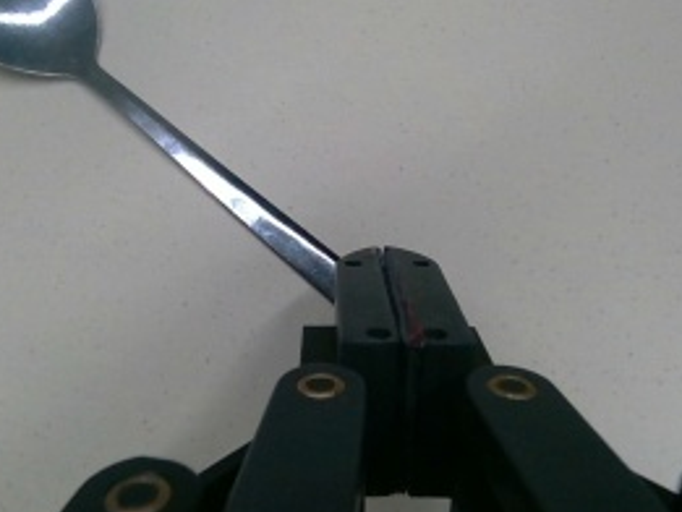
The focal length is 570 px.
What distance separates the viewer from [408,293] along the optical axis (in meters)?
0.088

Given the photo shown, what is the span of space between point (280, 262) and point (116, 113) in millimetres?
56

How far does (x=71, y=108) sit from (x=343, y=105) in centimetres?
6.5

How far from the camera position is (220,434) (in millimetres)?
105

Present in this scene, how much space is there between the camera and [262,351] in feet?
0.367

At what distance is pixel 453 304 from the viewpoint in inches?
3.35

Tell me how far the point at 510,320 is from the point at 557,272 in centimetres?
1.6

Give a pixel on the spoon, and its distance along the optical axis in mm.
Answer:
(165, 139), 132 mm

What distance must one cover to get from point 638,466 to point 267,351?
0.240 ft

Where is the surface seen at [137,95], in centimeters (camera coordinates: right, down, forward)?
(-5.0, -3.9, 13.6)

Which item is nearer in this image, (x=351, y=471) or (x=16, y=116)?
(x=351, y=471)

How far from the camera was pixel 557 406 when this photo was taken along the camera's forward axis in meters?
0.067

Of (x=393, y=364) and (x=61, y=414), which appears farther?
(x=61, y=414)

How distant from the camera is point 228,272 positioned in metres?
0.119

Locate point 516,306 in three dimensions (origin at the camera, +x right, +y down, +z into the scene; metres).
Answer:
(0.036, 0.011, 0.118)

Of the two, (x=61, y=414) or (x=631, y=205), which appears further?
(x=631, y=205)

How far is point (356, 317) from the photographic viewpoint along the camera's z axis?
82 mm

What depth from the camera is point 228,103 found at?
0.448 ft
